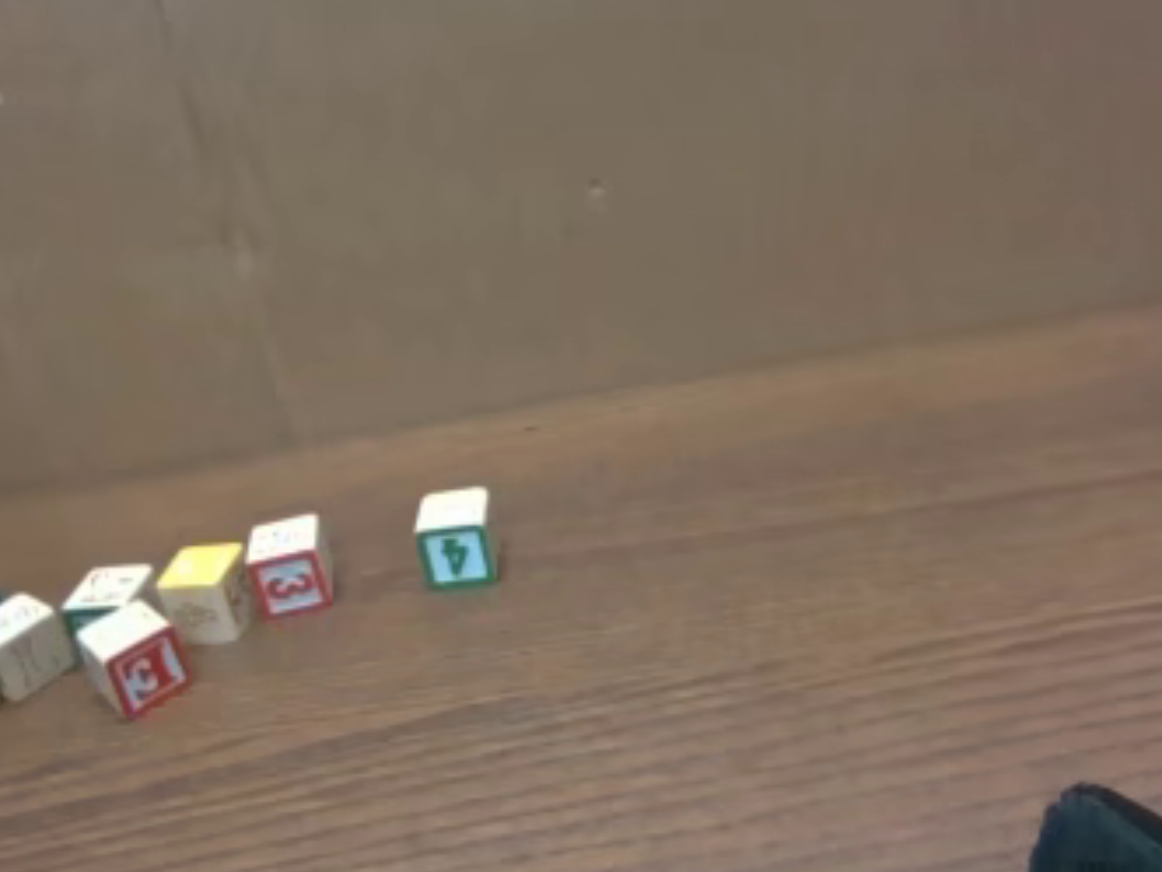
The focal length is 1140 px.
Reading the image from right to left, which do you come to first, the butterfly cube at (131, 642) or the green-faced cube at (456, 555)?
the green-faced cube
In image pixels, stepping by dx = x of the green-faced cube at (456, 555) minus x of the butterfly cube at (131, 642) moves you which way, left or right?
right
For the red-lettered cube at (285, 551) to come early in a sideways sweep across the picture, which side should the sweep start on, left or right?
left
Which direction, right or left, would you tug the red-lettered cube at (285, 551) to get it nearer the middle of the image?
right
